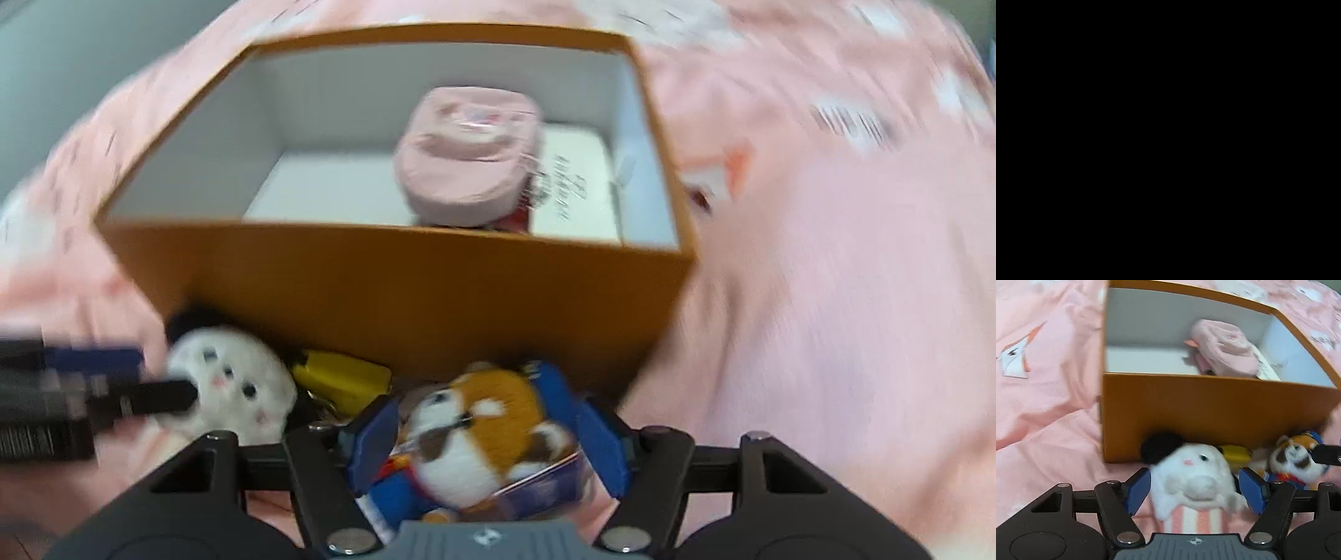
**Question:** Is it the orange box @ (1209, 410) or the brown plush @ (1294, 459) that's farther from the camera? Reply in plain English.
**Answer:** The farther one is the brown plush.

**Question:** Is the point at (1335, 477) further back in the scene than the white plush toy @ (1195, 476)? (yes/no)
**Answer:** Yes.

**Question:** If I'm looking through this camera, how far away is the point at (1142, 382)? No need to be exact. Reply in plain English.
**Answer:** Roughly 141 mm from the viewpoint.

**Question:** What distance separates the point at (1088, 440) from the camera? No need to be exact. Reply in plain English.
**Answer:** 228 mm or so.

**Question:** I need to know which of the point at (1136, 358) and the point at (1024, 436) is farther from the camera. Reply in plain English.
**Answer:** The point at (1136, 358), by depth.

